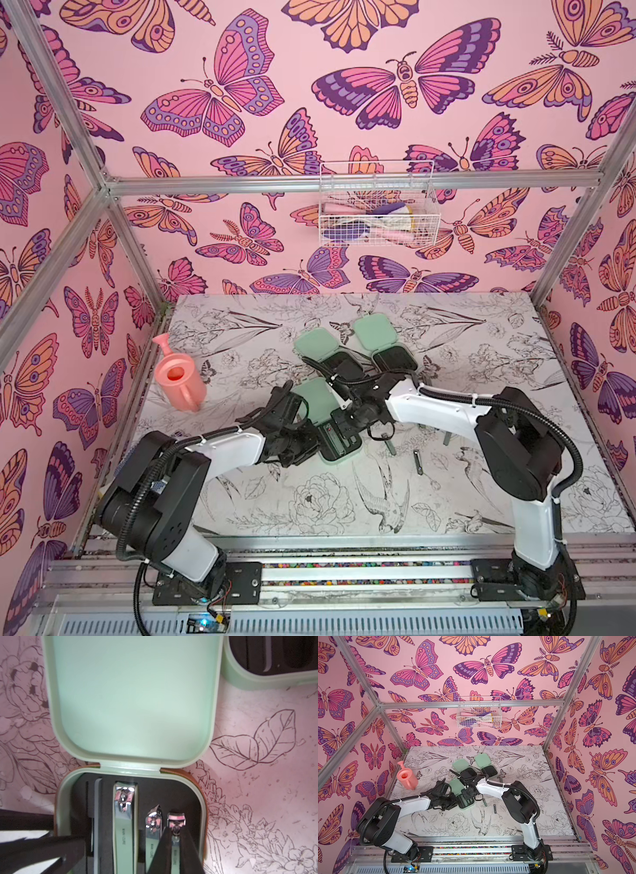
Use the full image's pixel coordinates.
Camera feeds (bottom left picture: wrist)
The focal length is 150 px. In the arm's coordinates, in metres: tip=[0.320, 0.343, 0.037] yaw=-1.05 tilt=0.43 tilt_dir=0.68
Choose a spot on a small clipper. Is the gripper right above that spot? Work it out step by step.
Small clipper: pixel (175, 821)
Spot straight below the gripper: (176, 830)
Gap right in the picture ≈ -0.001 m
Gap up in the picture ≈ 0.005 m
Picture right, in the arm's axes = (cos(yaw), sin(yaw)) = (cos(-1.05), sin(-1.05)) = (0.498, -0.867)
Picture up, in the arm's axes = (-sin(yaw), cos(yaw)) = (0.867, 0.498)
Move = gap right · picture right + gap up · picture up = -0.001 · (0.498, -0.867) + 0.005 · (0.867, 0.498) = (0.004, 0.003) m
Goal = tip + move = (0.320, 0.343) + (0.004, 0.003) = (0.324, 0.346) m
Length of the move = √(0.004² + 0.003²) = 0.005 m
Lined up (within 0.02 m)? 0.005 < 0.02, so yes
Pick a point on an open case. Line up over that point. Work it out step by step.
Open case: pixel (134, 693)
Spot straight below the gripper: (176, 830)
Gap right in the picture ≈ -0.028 m
Gap up in the picture ≈ 0.086 m
Picture right, in the arm's axes = (cos(yaw), sin(yaw)) = (cos(-1.05), sin(-1.05)) = (0.498, -0.867)
Picture up, in the arm's axes = (-sin(yaw), cos(yaw)) = (0.867, 0.498)
Move = gap right · picture right + gap up · picture up = -0.028 · (0.498, -0.867) + 0.086 · (0.867, 0.498) = (0.061, 0.067) m
Goal = tip + move = (0.320, 0.343) + (0.061, 0.067) = (0.381, 0.410) m
Length of the move = √(0.061² + 0.067²) = 0.091 m
Already lined up (within 0.02 m)? 0.091 ≥ 0.02, so no
